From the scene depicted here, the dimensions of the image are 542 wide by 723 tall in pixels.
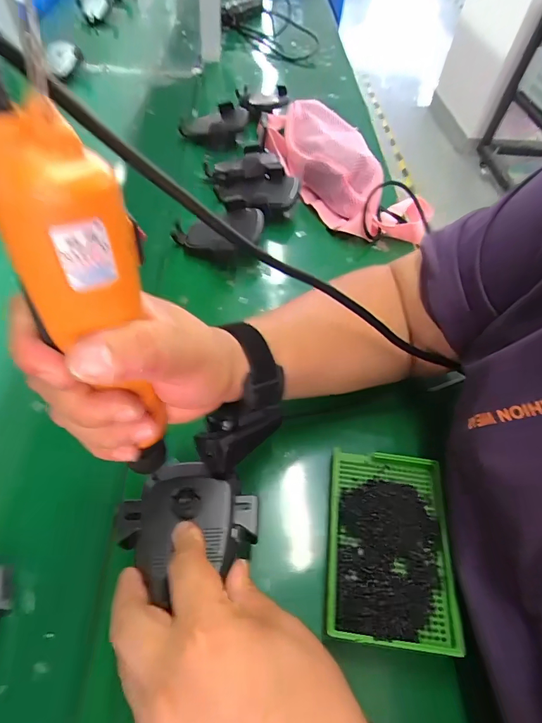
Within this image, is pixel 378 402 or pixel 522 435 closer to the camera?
pixel 522 435

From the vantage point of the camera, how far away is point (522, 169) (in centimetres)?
215.5

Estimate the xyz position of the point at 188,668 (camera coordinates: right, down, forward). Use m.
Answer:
(-0.036, 0.133, 0.170)

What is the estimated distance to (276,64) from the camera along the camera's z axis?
894mm

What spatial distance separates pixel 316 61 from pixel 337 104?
20.0cm

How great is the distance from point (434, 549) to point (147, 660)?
222mm

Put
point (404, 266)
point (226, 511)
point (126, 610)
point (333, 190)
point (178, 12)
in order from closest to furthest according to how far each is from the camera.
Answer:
point (126, 610) < point (226, 511) < point (404, 266) < point (333, 190) < point (178, 12)

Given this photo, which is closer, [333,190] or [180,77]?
[333,190]

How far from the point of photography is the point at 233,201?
0.509 metres

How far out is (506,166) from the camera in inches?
83.61

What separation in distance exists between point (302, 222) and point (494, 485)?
440 mm

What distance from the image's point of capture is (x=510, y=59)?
1745 millimetres

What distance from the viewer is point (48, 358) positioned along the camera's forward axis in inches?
6.58

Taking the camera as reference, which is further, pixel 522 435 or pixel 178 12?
pixel 178 12

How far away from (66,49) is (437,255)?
0.921 meters

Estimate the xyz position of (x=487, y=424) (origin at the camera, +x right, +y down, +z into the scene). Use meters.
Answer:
(0.137, 0.040, 0.250)

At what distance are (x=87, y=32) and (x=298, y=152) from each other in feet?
2.806

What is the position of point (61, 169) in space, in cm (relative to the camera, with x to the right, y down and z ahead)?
(-6.6, -6.0, 12.4)

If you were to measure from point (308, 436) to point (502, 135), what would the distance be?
7.601ft

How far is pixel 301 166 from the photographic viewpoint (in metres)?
0.574

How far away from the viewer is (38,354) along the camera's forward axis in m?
0.165

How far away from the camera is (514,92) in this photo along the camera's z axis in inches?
73.33

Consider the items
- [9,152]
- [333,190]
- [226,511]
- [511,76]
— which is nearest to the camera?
[9,152]
